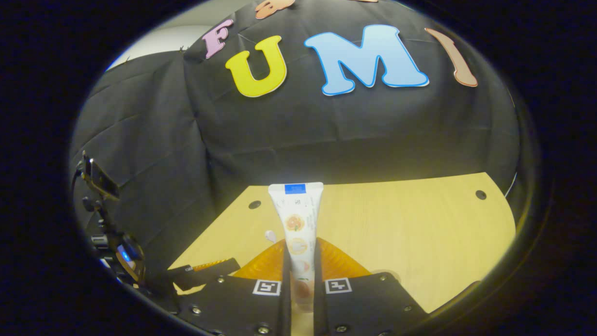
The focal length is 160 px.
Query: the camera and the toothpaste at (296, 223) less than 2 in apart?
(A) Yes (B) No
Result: (B)
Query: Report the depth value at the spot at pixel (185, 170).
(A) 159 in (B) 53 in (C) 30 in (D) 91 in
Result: (C)
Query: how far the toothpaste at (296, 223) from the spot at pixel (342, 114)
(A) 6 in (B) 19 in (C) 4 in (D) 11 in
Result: (B)
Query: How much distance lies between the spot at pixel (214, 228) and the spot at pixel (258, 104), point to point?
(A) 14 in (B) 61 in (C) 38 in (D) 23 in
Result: (D)
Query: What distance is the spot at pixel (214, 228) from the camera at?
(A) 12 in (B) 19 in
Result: (B)
